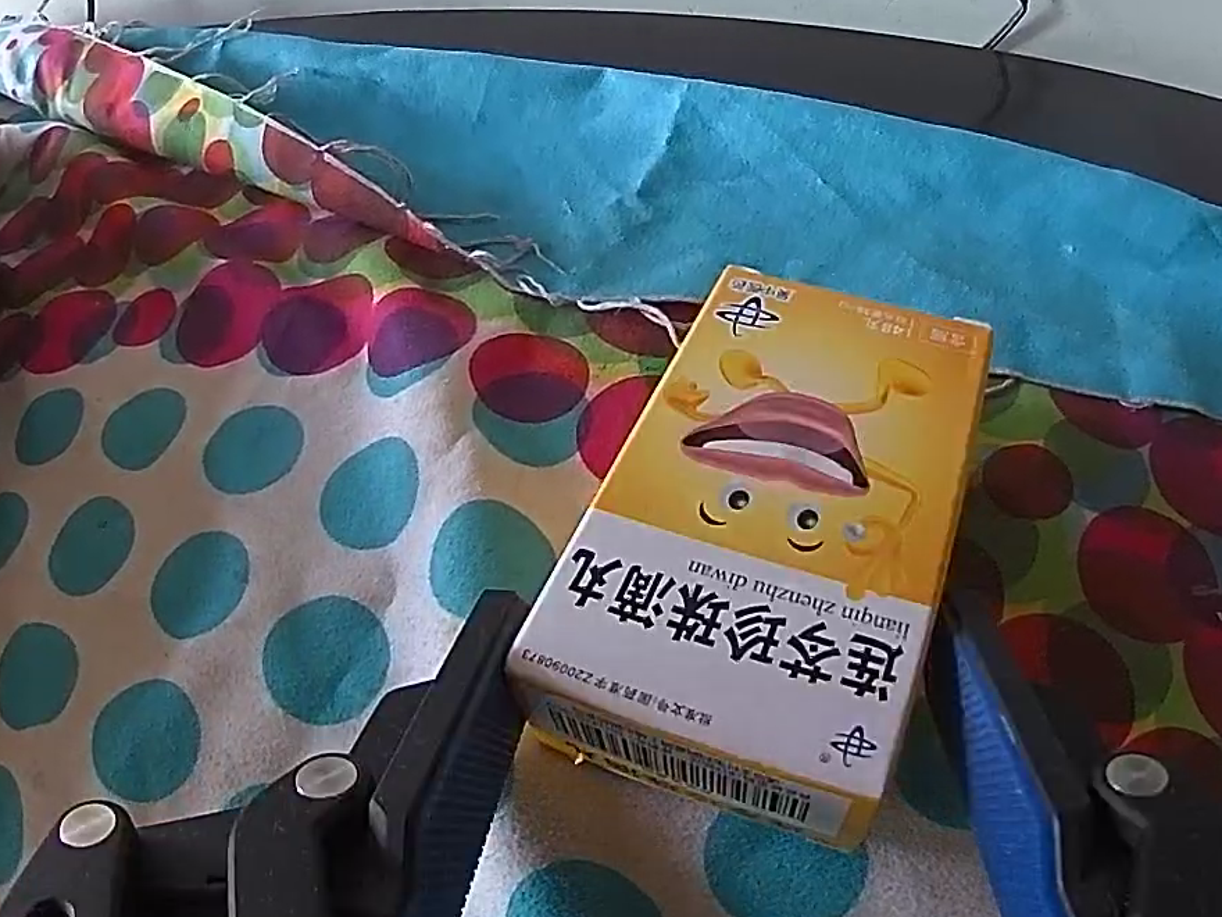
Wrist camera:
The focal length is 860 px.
Taking the plain blue cloth seen at [1106, 284] as the fixed target, in which direction, right or left, must the spotted cloth seen at [257, 434] travel within the frame?
Answer:
right
Relative to the plain blue cloth seen at [1106, 284], which way is the yellow medicine box seen at [728, 628] in the photo: right or left?
Answer:
left
hey, quick one: if someone slid the yellow medicine box seen at [728, 628] over to the spotted cloth seen at [257, 434], would it be getting closer to the camera or farther from it?
Answer:
farther
Does sliding the plain blue cloth seen at [1106, 284] across to the yellow medicine box seen at [728, 628] bring it closer to the camera or take it farther from the camera?
Answer:
closer
Moving the yellow medicine box seen at [728, 628] toward the spotted cloth seen at [257, 434]: up or down, as seen in the picture?
Answer:
up
